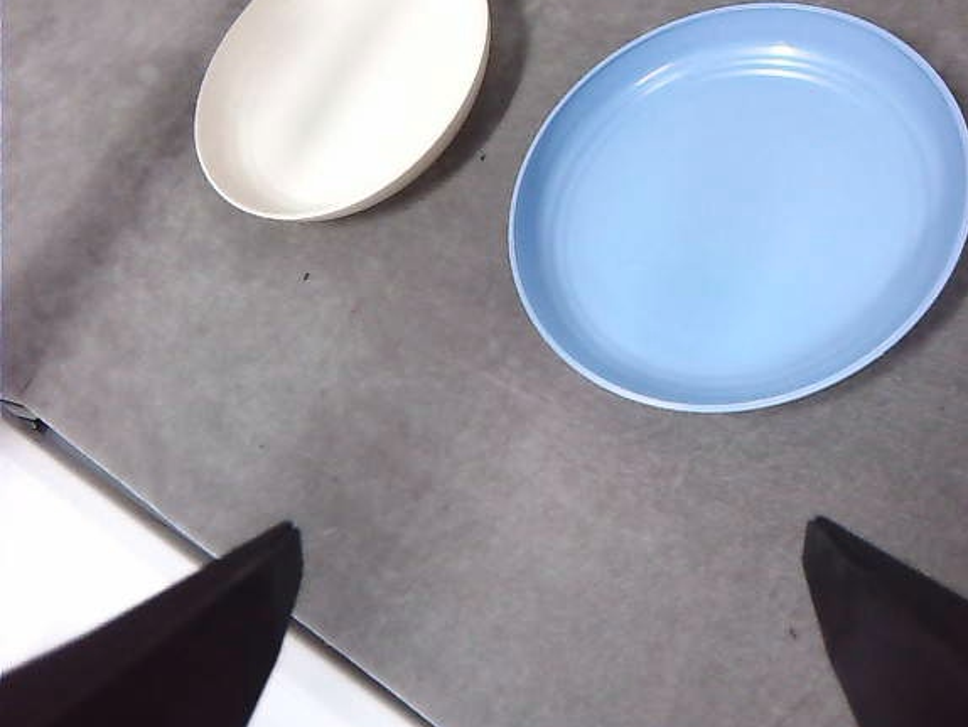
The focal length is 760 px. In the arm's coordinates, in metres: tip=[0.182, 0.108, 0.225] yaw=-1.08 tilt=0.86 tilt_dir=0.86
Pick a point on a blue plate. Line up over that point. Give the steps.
Blue plate: pixel (744, 199)
Going straight down, the gripper lands at: (753, 635)
Error right in the image: about 0.016 m
Error up in the image: about 0.190 m
Image right, in the arm's axes = (cos(yaw), sin(yaw)) = (cos(-1.08), sin(-1.08)) = (0.471, -0.882)
Image up, in the arm's axes = (-sin(yaw), cos(yaw)) = (0.882, 0.471)
Move = error right * image right + error up * image up = 0.016 * (0.471, -0.882) + 0.190 * (0.882, 0.471) = (0.175, 0.075) m
New position = tip + move = (0.182, 0.108) + (0.175, 0.075) = (0.357, 0.183) m
Length of the move = sqrt(0.175^2 + 0.075^2) = 0.190 m
Lined up to begin with (within 0.02 m)? 0.190 >= 0.02, so no
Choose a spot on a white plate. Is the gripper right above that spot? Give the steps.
White plate: pixel (343, 81)
Going straight down, the gripper lands at: (753, 635)
Error right in the image: about -0.214 m
Error up in the image: about 0.324 m
Image right, in the arm's axes = (cos(yaw), sin(yaw)) = (cos(-1.08), sin(-1.08)) = (0.471, -0.882)
Image up, in the arm's axes = (-sin(yaw), cos(yaw)) = (0.882, 0.471)
Move = error right * image right + error up * image up = -0.214 * (0.471, -0.882) + 0.324 * (0.882, 0.471) = (0.185, 0.341) m
New position = tip + move = (0.182, 0.108) + (0.185, 0.341) = (0.367, 0.449) m
Length of the move = sqrt(0.185^2 + 0.341^2) = 0.388 m
Lined up (within 0.02 m)? 0.388 >= 0.02, so no
